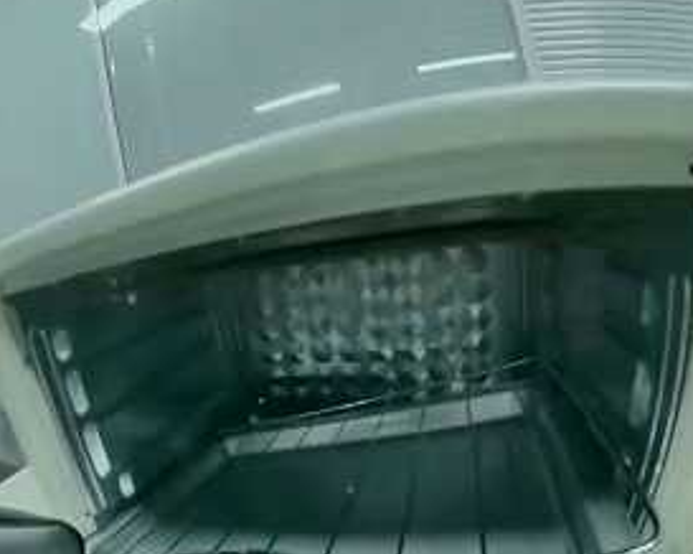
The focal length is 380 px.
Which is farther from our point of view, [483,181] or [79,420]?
[79,420]

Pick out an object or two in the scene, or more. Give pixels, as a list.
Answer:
- wire rack (430, 456)
- baking tray (597, 540)

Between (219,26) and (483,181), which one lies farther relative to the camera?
(219,26)

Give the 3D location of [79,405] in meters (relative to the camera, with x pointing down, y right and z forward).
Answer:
(0.081, -0.177, 0.205)

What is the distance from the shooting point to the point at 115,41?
98.2 centimetres

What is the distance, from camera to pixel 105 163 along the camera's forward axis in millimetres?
1053

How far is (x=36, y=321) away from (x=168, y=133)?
0.96m

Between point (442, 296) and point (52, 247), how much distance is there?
307mm

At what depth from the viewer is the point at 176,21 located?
93.9 cm

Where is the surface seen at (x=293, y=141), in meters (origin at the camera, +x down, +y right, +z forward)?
(-0.039, -0.014, 0.112)

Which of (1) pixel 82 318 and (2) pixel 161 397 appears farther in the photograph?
(2) pixel 161 397

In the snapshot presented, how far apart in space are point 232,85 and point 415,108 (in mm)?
993

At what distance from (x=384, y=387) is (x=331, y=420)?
64 millimetres

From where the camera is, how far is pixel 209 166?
0.386ft

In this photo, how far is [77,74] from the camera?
1022 mm

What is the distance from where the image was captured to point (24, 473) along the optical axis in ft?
1.16

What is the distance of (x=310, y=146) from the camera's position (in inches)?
4.37

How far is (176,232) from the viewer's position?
13.2 centimetres
